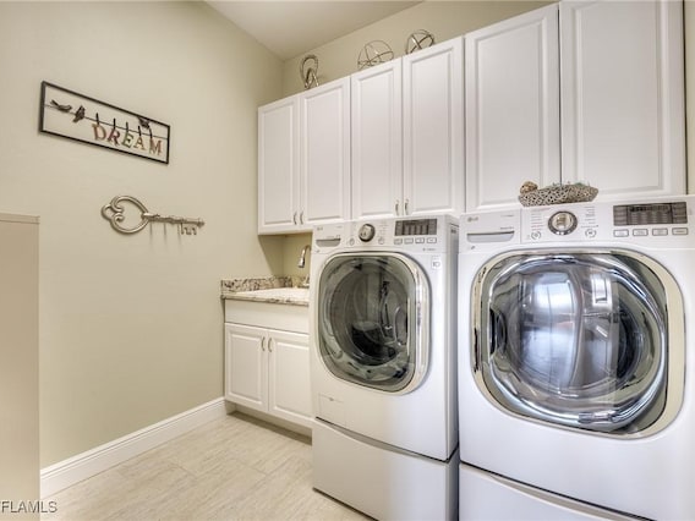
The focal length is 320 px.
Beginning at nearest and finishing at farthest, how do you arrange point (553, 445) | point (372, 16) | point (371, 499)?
point (553, 445)
point (371, 499)
point (372, 16)

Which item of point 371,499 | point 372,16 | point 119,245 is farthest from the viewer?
point 372,16

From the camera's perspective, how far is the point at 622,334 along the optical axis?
3.05 ft

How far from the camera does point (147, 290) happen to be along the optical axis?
6.44 ft

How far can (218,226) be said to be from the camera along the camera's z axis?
234cm

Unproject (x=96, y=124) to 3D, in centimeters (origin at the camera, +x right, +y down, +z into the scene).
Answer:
(-129, -70, 173)

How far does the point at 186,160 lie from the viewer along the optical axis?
215 centimetres

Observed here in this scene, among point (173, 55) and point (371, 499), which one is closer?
point (371, 499)

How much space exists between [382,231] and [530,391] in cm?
79

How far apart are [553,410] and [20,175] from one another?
233 cm

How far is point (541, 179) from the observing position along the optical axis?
1.52 metres

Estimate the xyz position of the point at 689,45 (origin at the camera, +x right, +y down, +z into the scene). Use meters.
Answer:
(1.37, -0.86, 1.22)

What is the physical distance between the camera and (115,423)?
181cm

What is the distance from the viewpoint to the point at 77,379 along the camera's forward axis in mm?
1677

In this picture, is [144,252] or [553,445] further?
[144,252]

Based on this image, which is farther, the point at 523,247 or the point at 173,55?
the point at 173,55

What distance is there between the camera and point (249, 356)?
219 centimetres

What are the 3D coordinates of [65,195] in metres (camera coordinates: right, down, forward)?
(-1.36, -0.32, 1.64)

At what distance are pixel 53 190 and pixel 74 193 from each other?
0.08m

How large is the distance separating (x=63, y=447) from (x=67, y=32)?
201 centimetres

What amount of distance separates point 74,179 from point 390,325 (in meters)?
1.70

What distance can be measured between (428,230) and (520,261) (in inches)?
13.7

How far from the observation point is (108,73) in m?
1.78
